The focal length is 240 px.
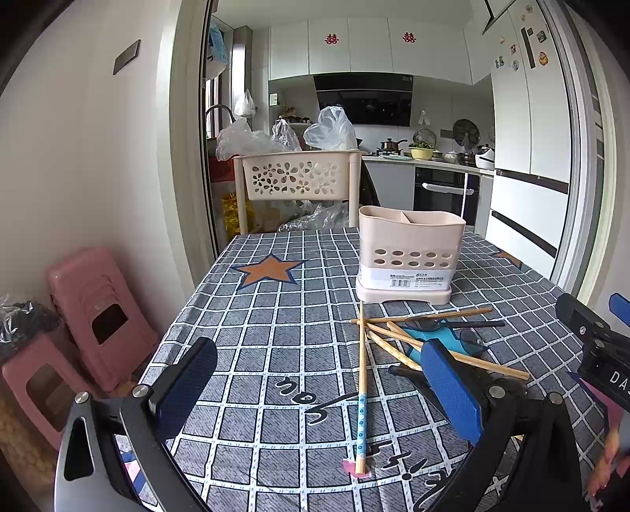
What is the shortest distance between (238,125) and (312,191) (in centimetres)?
29.7

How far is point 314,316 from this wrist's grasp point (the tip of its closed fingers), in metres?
0.209

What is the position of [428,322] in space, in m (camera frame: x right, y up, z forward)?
(0.155, -0.074, 0.309)

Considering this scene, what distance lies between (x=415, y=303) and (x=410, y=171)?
68.56 inches

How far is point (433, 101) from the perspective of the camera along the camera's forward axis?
1819 mm

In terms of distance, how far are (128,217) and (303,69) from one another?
6.446ft

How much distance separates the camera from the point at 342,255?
530 mm

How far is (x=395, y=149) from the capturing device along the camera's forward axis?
6.335 feet

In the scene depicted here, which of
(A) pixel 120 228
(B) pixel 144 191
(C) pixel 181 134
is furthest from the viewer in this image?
(A) pixel 120 228

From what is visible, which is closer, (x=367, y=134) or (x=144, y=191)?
(x=144, y=191)

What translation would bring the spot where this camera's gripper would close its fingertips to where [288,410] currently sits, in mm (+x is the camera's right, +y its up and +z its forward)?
(-28, -98, 70)

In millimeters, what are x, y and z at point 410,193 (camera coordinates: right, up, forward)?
(763, 627, 1830)

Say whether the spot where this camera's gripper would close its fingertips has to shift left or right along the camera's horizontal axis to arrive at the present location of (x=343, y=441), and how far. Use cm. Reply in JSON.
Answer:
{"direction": "right", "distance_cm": 2.2}

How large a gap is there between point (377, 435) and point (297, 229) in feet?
2.086

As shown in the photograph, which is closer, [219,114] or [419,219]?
[419,219]

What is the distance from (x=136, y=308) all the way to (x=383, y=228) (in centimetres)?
98.5

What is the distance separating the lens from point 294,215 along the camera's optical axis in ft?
2.983

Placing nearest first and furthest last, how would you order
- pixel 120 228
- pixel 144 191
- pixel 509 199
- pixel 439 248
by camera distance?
1. pixel 439 248
2. pixel 144 191
3. pixel 120 228
4. pixel 509 199

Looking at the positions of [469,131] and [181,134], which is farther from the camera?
[469,131]

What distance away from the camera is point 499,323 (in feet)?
0.933

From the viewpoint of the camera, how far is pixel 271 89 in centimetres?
181.4

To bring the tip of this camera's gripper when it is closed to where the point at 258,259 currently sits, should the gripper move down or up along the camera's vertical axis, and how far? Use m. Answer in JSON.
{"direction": "up", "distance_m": 0.057}

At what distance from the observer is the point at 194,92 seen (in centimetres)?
53.9

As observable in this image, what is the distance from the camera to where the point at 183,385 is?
70mm

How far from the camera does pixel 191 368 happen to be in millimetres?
78

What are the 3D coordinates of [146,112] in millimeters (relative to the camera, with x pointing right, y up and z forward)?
(-530, 484, 492)

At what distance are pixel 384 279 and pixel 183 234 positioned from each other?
61.5 cm
